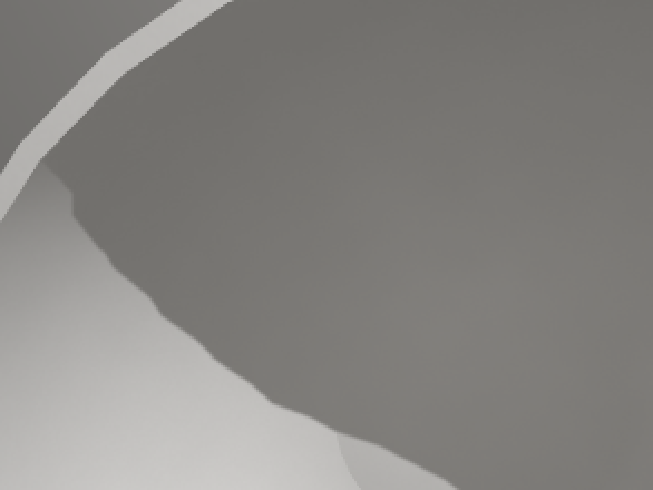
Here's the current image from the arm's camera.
The bowl at (x=493, y=319) is at a depth of fourteen centimetres.
Point (x=41, y=110) is at a depth of fifteen centimetres.
Point (x=464, y=208) is at a depth of fourteen centimetres.
Point (x=406, y=90) is at a depth of eleven centimetres.
Point (x=362, y=125) is at a depth of twelve centimetres.
Point (x=469, y=341) is at a depth of fourteen centimetres.
Of the two, point (x=59, y=388) and point (x=453, y=326), the one nearest the camera is point (x=59, y=388).
